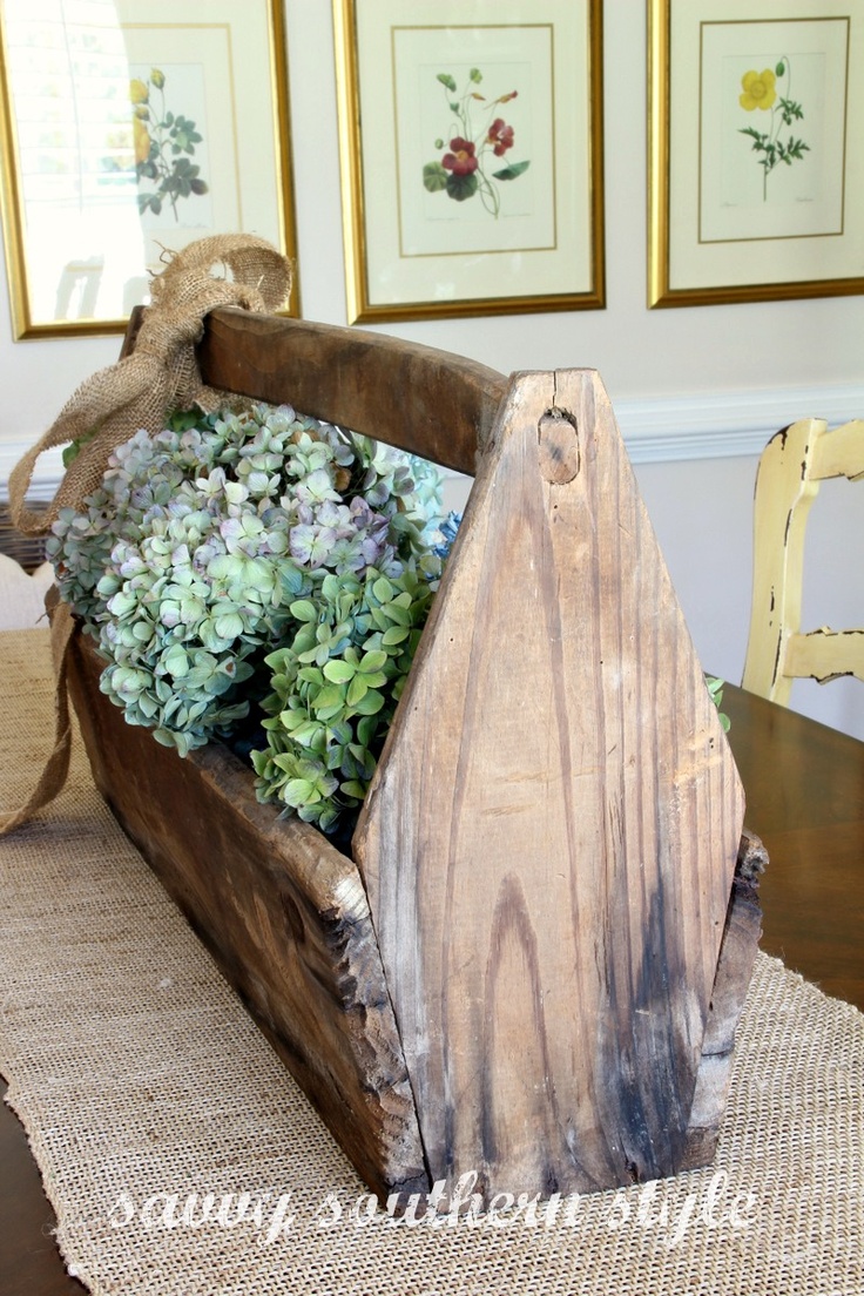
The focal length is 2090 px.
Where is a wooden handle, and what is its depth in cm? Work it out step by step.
Location: (357, 382)
Edge pixels: (203, 337), (493, 420)
Span in the image = sqrt((493 - 203)**2 + (420 - 337)**2) = 302 px
True span ~ 16.4 cm
Depth = focal length * true span / span in the image = 2090 * 16.4 / 302 = 113.5 cm
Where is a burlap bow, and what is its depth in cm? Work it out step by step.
Location: (152, 364)
Edge pixels: (14, 522), (263, 240)
Span in the image = sqrt((263 - 14)**2 + (522 - 240)**2) = 376 px
True span ~ 25.8 cm
Depth = focal length * true span / span in the image = 2090 * 25.8 / 376 = 143.4 cm
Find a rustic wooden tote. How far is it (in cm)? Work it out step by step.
Location: (486, 815)
Edge pixels: (427, 349), (525, 1192)
Span in the image = sqrt((525 - 427)**2 + (1192 - 349)**2) = 849 px
True span ~ 42.7 cm
Depth = focal length * true span / span in the image = 2090 * 42.7 / 849 = 105.1 cm
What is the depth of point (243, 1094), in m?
1.146
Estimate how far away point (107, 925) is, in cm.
134.6
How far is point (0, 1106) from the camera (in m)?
1.162
